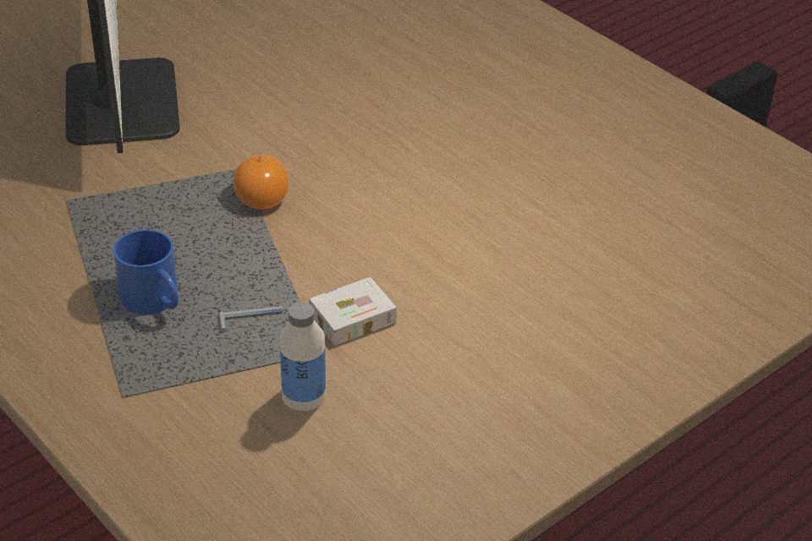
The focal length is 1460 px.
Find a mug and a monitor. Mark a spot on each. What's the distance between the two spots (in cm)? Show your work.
Mug: pixel (146, 271), depth ≈ 184.1 cm
Monitor: pixel (138, 90), depth ≈ 227.3 cm
Difference in the image plane ≈ 29.8 cm
Depth difference = 227.3 - 184.1 = 43.2 cm
Total distance = sqrt(difference in the image plane^2 + depth difference^2) = sqrt(29.8^2 + 43.2^2) = 52.5 cm
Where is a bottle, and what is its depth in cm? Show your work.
Pixel: (302, 359)
Opposite edges: (280, 357), (324, 355)
Apparent size = sqrt((324 - 280)^2 + (357 - 355)^2) = 44 px
Actual size ≈ 5.3 cm
Depth = focal length * actual size / apparent size = 1460 * 5.3 / 44 = 175.9 cm
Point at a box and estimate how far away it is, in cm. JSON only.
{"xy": [353, 310], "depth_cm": 186.3}
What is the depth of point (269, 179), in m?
2.01
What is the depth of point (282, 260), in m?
1.98
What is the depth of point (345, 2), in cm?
251.3
